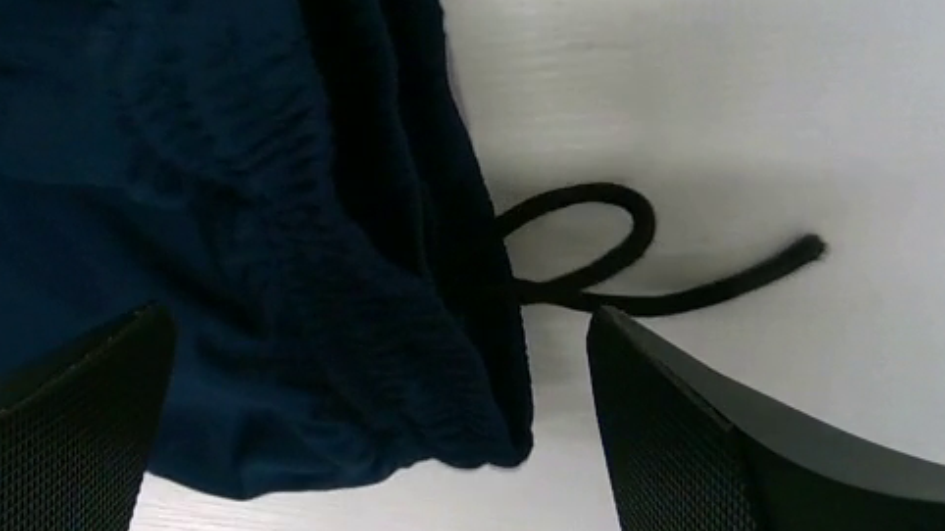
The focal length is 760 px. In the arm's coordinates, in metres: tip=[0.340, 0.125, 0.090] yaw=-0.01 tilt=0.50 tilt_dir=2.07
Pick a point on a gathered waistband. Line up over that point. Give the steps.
Gathered waistband: pixel (351, 279)
Going straight down, the gripper lands at: (454, 194)
Gap right in the image ~ -0.019 m
Gap up in the image ~ -0.013 m
Image right, in the arm's axes = (cos(yaw), sin(yaw)) = (cos(-0.01), sin(-0.01)) = (1.000, -0.010)
Image up, in the arm's axes = (-sin(yaw), cos(yaw)) = (0.010, 1.000)
Move = gap right * image right + gap up * image up = -0.019 * (1.000, -0.010) + (-0.013) * (0.010, 1.000) = (-0.019, -0.013) m
Goal = tip + move = (0.340, 0.125) + (-0.019, -0.013) = (0.321, 0.112) m
Length of the move = sqrt((-0.019)**2 + (-0.013)**2) = 0.023 m
Lined up already (within 0.02 m)? 0.023 >= 0.02, so no
